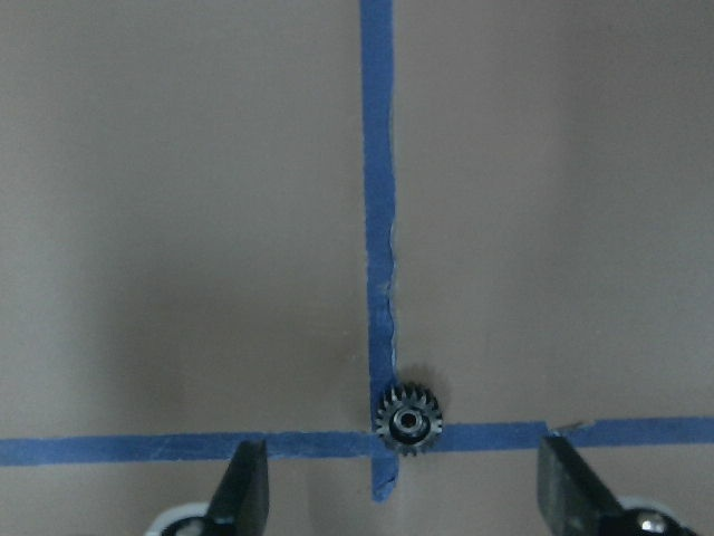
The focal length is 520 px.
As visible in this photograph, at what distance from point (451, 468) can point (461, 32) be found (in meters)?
0.143

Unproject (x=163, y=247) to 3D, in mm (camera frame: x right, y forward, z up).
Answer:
(-64, 169, 7)

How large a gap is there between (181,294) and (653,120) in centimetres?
16.1

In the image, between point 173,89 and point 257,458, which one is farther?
point 173,89

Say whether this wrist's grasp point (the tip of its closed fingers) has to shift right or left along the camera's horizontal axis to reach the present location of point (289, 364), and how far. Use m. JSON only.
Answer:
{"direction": "left", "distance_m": 0.036}

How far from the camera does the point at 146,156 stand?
0.541ft

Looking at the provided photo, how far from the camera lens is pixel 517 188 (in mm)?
165

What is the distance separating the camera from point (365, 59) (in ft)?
0.522

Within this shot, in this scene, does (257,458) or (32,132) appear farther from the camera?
(32,132)

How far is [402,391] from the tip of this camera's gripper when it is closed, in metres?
0.020

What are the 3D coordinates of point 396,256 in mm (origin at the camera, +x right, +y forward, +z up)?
(12, 168, 5)

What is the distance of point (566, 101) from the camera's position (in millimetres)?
160

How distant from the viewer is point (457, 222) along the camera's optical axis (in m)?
0.167

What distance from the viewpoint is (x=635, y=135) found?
16.2 centimetres

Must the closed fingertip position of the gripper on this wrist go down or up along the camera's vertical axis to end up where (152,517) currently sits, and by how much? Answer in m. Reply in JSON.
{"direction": "down", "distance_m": 0.031}

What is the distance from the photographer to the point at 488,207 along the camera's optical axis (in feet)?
0.544

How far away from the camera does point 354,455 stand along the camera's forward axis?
0.179m

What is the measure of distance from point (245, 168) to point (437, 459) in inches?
4.63

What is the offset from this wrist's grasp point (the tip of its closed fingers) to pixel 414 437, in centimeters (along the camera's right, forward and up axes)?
(0.6, 1.0, 0.2)

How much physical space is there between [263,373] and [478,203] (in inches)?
3.57

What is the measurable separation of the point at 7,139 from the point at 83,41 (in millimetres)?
40

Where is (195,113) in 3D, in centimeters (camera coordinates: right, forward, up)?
(-5.2, 16.2, 4.9)

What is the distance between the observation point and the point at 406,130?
0.533 feet

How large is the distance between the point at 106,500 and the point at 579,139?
0.202m

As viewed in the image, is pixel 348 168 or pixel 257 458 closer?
pixel 257 458
